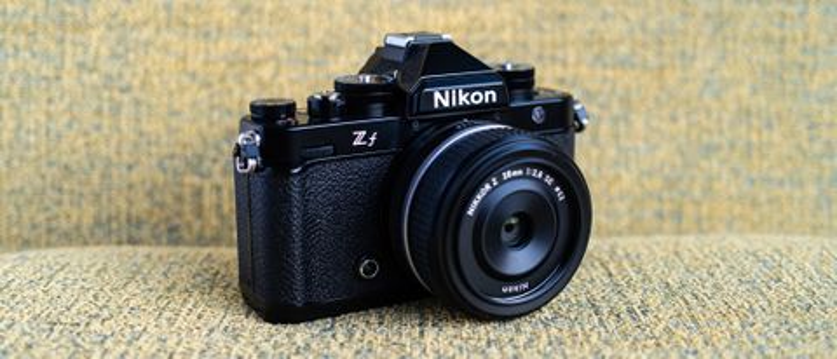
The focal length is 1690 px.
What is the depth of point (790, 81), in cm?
80.9
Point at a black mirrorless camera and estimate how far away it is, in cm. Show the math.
Location: (412, 187)
Endpoints: (238, 211), (576, 166)
Size in the image = √((576 − 238)² + (211 − 166)²) = 341 px
Actual size ≈ 12.8 cm
Depth = focal length × actual size / size in the image = 1690 × 12.8 / 341 = 63.4 cm
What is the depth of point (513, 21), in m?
0.79
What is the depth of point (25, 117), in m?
0.76
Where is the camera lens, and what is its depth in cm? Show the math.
Location: (490, 216)
Endpoints: (403, 154), (571, 276)
Size in the image = √((571 − 403)² + (276 − 154)²) = 208 px
Actual size ≈ 7.7 cm
Depth = focal length × actual size / size in the image = 1690 × 7.7 / 208 = 62.6 cm
